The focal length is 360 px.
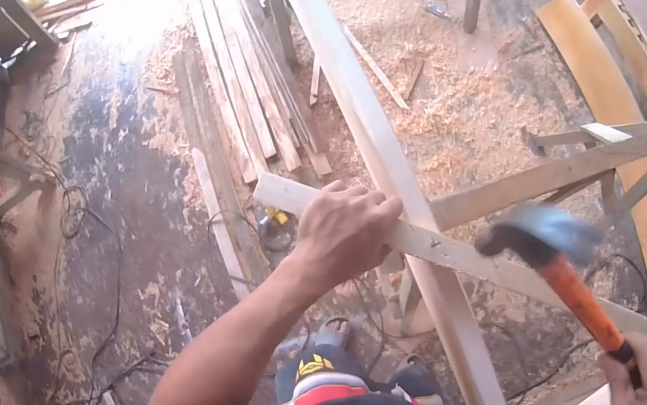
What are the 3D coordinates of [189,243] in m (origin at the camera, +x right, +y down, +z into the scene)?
(-0.558, 0.151, 1.397)

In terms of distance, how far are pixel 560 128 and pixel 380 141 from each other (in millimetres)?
1508

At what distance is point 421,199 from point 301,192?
137mm

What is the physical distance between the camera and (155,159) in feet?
4.92

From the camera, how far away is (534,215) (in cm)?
22.4

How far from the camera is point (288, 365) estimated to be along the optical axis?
2.389ft

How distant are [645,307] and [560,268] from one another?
183.8 cm

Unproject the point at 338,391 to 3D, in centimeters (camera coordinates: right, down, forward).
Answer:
(1.9, 31.8, 54.4)

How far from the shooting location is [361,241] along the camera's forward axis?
0.35 metres

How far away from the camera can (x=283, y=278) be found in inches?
13.84

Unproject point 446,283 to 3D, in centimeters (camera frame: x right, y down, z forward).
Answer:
(13.9, 9.1, 37.8)

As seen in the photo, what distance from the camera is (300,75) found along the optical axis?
1556mm

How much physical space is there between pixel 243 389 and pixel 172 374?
0.233 feet

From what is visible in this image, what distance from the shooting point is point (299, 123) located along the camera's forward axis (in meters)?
1.41

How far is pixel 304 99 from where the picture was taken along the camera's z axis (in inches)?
57.47

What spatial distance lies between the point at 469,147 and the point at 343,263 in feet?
4.15

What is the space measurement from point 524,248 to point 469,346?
18.4cm

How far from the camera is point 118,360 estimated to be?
1.30 metres
